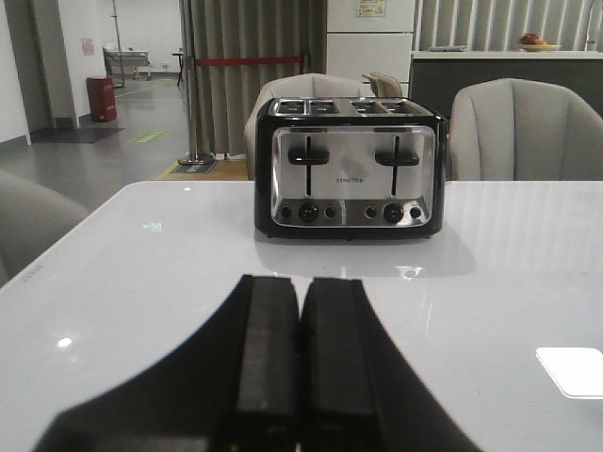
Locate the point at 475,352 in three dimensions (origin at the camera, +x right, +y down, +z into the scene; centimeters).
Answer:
(15.6, 13.3, 42.0)

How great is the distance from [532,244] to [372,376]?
65.0 centimetres

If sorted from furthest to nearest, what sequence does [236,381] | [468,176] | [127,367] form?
[468,176] → [127,367] → [236,381]

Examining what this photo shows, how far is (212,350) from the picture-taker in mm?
82

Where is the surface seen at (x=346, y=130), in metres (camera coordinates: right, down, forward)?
(0.057, -0.097, 0.597)

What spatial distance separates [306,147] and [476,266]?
26.4 centimetres

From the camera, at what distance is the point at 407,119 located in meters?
0.60

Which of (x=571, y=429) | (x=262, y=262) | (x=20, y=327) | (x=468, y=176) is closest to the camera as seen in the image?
(x=571, y=429)

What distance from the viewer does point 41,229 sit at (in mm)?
691

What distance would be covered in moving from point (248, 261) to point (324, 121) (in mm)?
205

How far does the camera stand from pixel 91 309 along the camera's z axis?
488mm

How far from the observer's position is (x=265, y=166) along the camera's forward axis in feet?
2.03

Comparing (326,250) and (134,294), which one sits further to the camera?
(326,250)

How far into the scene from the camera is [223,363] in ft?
0.26

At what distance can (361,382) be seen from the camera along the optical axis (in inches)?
3.06

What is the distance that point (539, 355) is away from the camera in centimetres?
41.8

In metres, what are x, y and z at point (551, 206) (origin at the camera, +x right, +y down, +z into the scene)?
(0.427, 0.003, 0.798)

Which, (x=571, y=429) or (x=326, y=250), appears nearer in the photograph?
(x=571, y=429)

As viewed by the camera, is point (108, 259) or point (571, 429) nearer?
point (571, 429)

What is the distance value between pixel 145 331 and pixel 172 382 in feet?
1.34

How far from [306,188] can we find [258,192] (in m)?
0.07

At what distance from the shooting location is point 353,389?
0.08m

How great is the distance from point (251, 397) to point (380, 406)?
21mm
